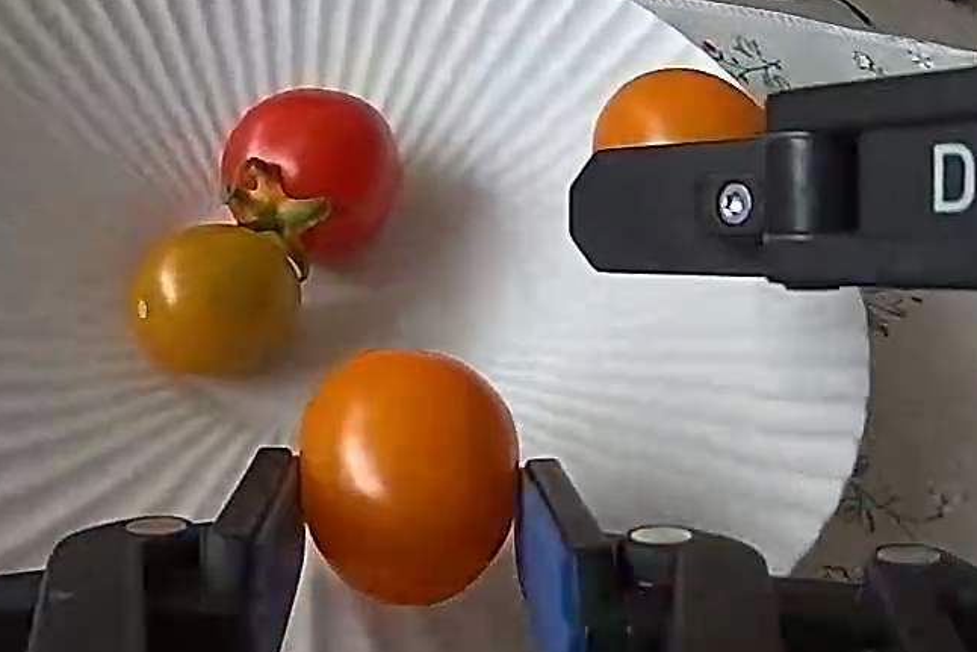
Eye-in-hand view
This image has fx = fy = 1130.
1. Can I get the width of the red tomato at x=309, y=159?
Around 35mm, I'd say.
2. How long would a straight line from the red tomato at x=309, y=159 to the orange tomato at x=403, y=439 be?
Somewhere around 90mm.
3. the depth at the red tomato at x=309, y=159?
I'd estimate 219mm.
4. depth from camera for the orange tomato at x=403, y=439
Its depth is about 140mm.
